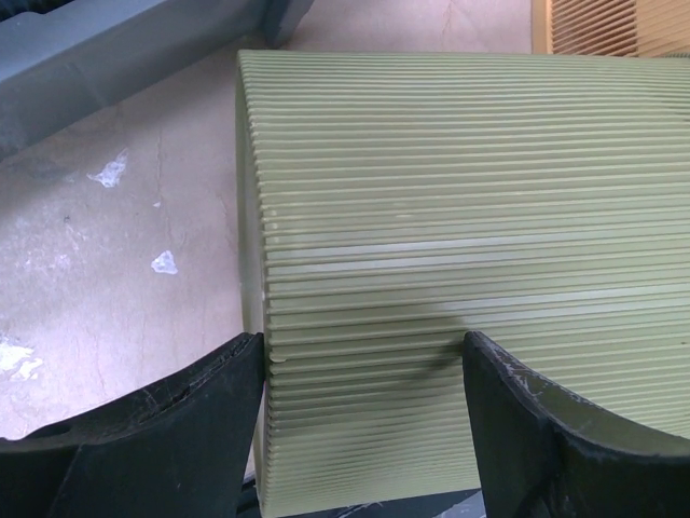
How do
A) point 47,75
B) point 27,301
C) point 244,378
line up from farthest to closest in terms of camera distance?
point 27,301 → point 47,75 → point 244,378

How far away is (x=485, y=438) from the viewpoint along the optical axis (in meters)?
0.111

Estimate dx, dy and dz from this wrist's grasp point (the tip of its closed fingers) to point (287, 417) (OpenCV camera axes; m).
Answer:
(-0.025, 0.026, 0.004)

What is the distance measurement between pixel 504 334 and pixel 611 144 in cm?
8.8

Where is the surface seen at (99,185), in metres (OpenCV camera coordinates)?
(-0.164, -0.050, 0.327)

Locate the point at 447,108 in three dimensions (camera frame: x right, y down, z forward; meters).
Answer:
(0.039, -0.057, 0.174)

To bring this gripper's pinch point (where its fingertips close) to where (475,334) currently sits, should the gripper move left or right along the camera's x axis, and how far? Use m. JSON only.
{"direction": "right", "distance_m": 0.033}

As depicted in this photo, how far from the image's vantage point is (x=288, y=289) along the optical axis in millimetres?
138

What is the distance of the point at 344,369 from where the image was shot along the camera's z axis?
0.147 m

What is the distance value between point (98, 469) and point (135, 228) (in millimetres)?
299

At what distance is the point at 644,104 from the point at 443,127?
0.314 ft

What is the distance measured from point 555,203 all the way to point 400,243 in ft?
0.193

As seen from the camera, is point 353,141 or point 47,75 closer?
point 353,141

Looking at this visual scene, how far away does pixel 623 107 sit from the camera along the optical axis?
0.604 feet

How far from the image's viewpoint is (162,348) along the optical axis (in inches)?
13.70

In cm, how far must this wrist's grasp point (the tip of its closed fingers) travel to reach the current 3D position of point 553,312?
6.6

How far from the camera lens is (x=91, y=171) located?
324 mm

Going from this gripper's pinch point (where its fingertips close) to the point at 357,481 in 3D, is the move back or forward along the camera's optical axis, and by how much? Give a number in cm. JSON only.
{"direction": "forward", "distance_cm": 3.5}

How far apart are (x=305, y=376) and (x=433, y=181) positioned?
0.075 metres

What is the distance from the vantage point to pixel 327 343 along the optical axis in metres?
0.143

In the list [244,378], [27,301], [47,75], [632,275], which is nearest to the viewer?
[244,378]

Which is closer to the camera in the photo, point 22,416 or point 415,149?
point 415,149

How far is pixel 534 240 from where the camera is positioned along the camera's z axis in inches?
5.91

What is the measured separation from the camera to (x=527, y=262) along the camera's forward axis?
0.149m

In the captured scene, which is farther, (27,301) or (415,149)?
(27,301)

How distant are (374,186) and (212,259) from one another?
0.230m

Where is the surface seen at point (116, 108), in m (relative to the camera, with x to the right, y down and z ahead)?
(-0.152, -0.101, 0.326)
